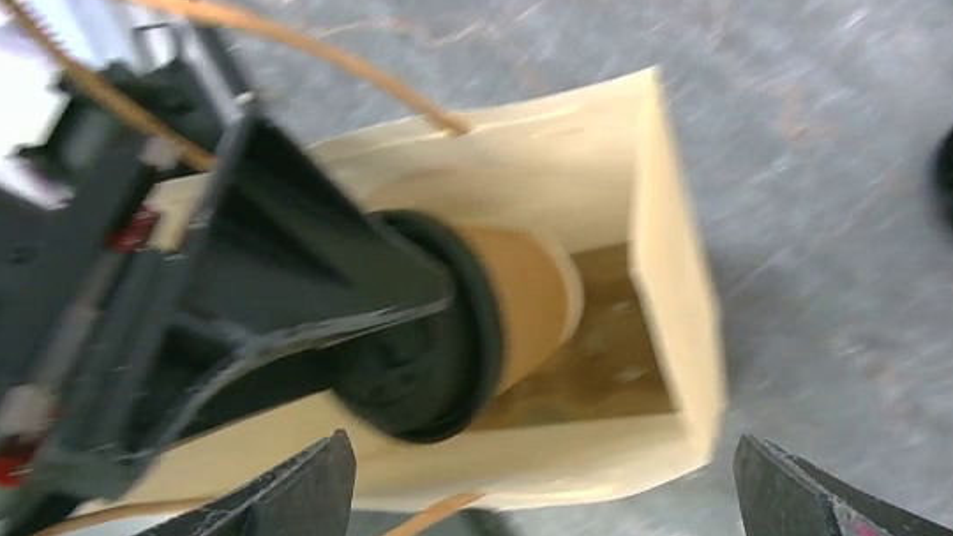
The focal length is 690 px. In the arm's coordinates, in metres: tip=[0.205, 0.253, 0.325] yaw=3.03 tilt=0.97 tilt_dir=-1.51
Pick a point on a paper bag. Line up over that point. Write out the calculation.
Paper bag: pixel (600, 413)
Where the gripper would land: (669, 425)
Gap right in the image: about -0.043 m
Gap up in the image: about 0.008 m
Image right, in the arm's axes = (cos(yaw), sin(yaw)) = (cos(3.03), sin(3.03)) = (-0.994, 0.111)
Image up, in the arm's axes = (-sin(yaw), cos(yaw)) = (-0.111, -0.994)
Move = gap right * image right + gap up * image up = -0.043 * (-0.994, 0.111) + 0.008 * (-0.111, -0.994) = (0.042, -0.013) m
Target = tip + move = (0.205, 0.253) + (0.042, -0.013) = (0.247, 0.240) m
Length of the move = sqrt(0.042^2 + (-0.013)^2) = 0.044 m
Lined up already (within 0.02 m)? 0.044 >= 0.02, so no
